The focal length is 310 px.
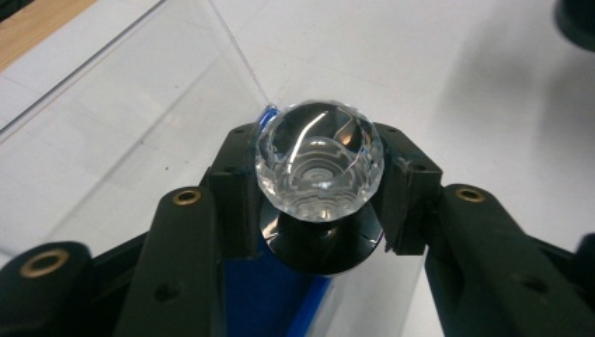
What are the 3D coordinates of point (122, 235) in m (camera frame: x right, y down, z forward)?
(-0.103, 0.039, 0.177)

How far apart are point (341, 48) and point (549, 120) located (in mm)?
158

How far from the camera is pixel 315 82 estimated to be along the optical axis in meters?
0.233

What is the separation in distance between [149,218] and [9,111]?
153 mm

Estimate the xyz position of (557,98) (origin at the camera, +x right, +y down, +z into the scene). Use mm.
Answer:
(187, -51, 218)

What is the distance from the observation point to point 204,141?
20.9 cm

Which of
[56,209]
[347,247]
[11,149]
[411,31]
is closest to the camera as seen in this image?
[347,247]

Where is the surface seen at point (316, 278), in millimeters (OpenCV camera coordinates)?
(9, 53, 148)

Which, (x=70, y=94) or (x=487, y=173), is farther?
(x=70, y=94)

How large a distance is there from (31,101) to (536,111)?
37.2 centimetres

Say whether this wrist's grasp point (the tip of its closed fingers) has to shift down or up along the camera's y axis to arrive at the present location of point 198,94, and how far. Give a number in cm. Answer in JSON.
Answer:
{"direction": "up", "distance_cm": 5.1}

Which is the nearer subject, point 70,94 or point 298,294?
point 298,294

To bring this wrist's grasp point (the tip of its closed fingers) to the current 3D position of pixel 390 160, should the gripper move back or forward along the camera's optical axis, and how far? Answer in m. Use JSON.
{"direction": "back", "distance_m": 0.018}

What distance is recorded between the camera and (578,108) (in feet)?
0.698

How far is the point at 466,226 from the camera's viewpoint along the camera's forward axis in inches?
2.60

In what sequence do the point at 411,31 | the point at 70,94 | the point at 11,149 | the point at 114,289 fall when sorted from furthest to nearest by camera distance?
the point at 411,31 > the point at 70,94 > the point at 11,149 > the point at 114,289

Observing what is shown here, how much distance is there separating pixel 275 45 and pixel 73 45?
176 mm

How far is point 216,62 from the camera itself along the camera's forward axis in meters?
0.246

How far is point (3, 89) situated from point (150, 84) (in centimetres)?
11.7

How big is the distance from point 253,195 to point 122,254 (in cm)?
3.5

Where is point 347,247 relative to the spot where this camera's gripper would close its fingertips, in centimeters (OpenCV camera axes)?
(1.3, 3.3, 0.1)

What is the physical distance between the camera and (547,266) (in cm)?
5.6

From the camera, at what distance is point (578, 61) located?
23.6 cm

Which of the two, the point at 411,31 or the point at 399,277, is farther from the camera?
the point at 411,31

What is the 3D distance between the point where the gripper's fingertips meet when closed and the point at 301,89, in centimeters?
13.3

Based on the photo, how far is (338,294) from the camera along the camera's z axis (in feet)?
0.519

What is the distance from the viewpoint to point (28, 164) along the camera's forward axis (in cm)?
20.3
